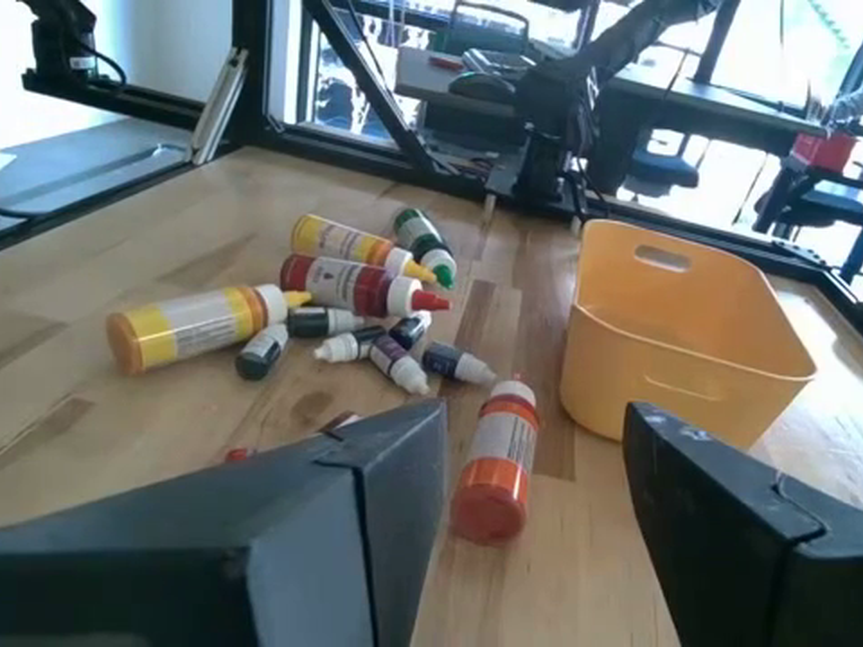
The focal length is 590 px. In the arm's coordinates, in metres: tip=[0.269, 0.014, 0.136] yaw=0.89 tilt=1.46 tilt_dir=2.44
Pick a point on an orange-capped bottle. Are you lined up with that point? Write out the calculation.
Orange-capped bottle: at (495, 457)
Going straight down, the gripper lands: below the picture
Error right in the picture: about 0.017 m
Error up in the picture: about 0.127 m
Picture right, in the arm's axes = (cos(yaw), sin(yaw)) = (cos(0.89), sin(0.89)) = (0.629, 0.777)
Picture up, in the arm's axes = (-sin(yaw), cos(yaw)) = (-0.777, 0.629)
Move = error right * picture right + error up * picture up = 0.017 * (0.629, 0.777) + 0.127 * (-0.777, 0.629) = (-0.088, 0.093) m
New position = tip + move = (0.269, 0.014) + (-0.088, 0.093) = (0.181, 0.107) m
Distance to move = sqrt((-0.088)^2 + 0.093^2) = 0.128 m
Lined up (within 0.02 m)? 0.128 >= 0.02, so no
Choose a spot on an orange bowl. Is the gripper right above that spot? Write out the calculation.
Orange bowl: at (675, 351)
Going straight down, the gripper lands: below the picture
Error right in the picture: about 0.102 m
Error up in the picture: about 0.174 m
Picture right, in the arm's axes = (cos(yaw), sin(yaw)) = (cos(0.89), sin(0.89)) = (0.629, 0.777)
Picture up, in the arm's axes = (-sin(yaw), cos(yaw)) = (-0.777, 0.629)
Move = error right * picture right + error up * picture up = 0.102 * (0.629, 0.777) + 0.174 * (-0.777, 0.629) = (-0.071, 0.189) m
New position = tip + move = (0.269, 0.014) + (-0.071, 0.189) = (0.198, 0.203) m
Distance to move = sqrt((-0.071)^2 + 0.189^2) = 0.202 m
Lined up (within 0.02 m)? 0.202 >= 0.02, so no
